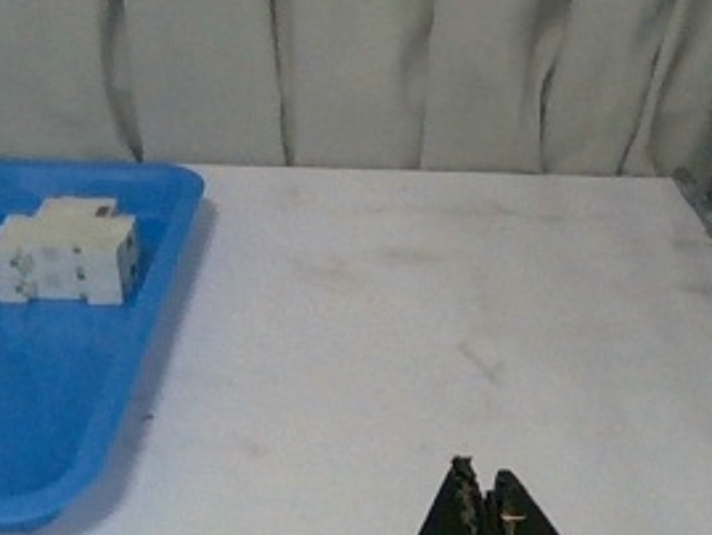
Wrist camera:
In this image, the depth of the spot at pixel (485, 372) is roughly 21.9in.
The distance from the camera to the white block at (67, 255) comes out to 24.3in.
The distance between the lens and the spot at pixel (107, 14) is 26.9in.
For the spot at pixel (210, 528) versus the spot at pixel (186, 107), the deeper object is the spot at pixel (186, 107).
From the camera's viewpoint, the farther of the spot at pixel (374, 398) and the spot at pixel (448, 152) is the spot at pixel (448, 152).
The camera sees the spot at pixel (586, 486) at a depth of 19.0in.
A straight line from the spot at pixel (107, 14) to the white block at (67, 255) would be 6.7in long.
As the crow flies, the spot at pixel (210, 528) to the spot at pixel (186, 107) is 13.3in.
